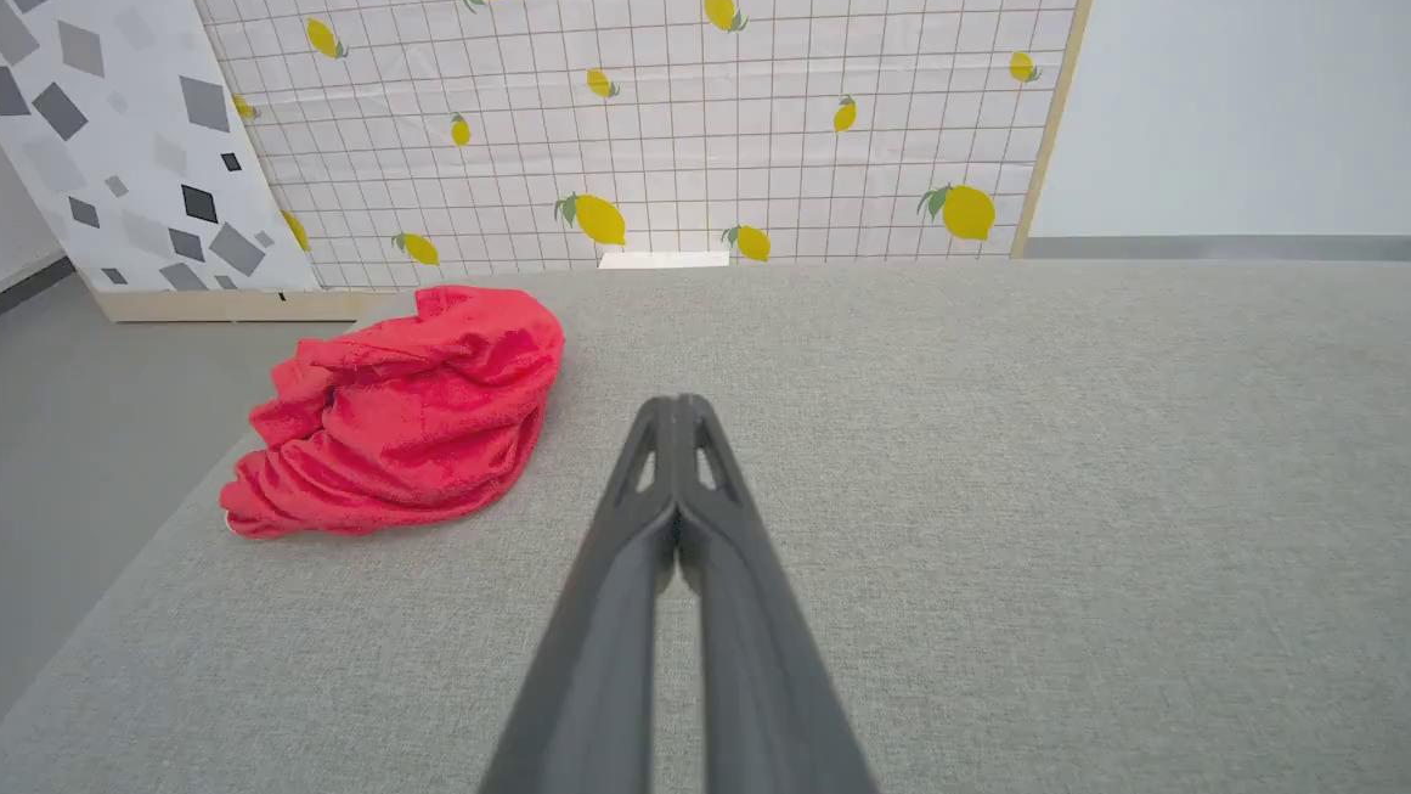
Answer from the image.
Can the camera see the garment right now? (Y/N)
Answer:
Y
